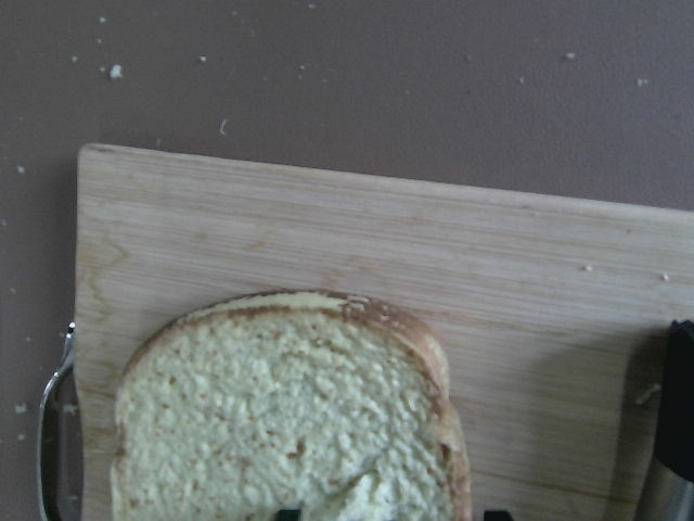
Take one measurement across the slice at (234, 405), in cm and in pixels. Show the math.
Physical size ≈ 10.5 cm
Edges: (115, 405), (453, 405)
Size in pixels = 453 - 115 = 338 px
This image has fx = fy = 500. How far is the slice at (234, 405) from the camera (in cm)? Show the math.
Depth = focal length × physical size / size in pixels = 500 × 10.5 / 338 = 15.5 cm
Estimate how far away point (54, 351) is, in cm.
19.2
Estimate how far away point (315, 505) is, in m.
0.146
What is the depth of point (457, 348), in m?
0.146
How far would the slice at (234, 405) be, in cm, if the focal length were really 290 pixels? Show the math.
Depth = focal length × physical size / size in pixels = 290 × 10.5 / 338 = 9.0 cm
